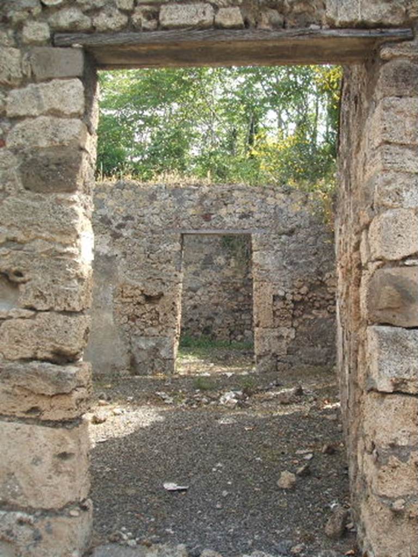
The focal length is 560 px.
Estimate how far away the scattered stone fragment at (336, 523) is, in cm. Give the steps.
Edges: (339, 505), (331, 538)
Actual size ≈ 20.0 cm
Size in pixels = sqrt((339 - 331)^2 + (538 - 505)^2) = 34 px
Depth = focal length * actual size / size in pixels = 560 * 20.0 / 34 = 329.4 cm
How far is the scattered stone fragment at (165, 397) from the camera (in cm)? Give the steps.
Edges: (156, 391), (172, 403)
Actual size ≈ 25.9 cm
Size in pixels = sqrt((172 - 156)^2 + (403 - 391)^2) = 20 px
Depth = focal length * actual size / size in pixels = 560 * 25.9 / 20 = 725.2 cm
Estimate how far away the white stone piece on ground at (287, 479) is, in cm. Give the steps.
Edges: (276, 481), (296, 481)
Actual size ≈ 14.0 cm
Size in pixels = 296 - 276 = 20 px
Depth = focal length * actual size / size in pixels = 560 * 14.0 / 20 = 392.0 cm
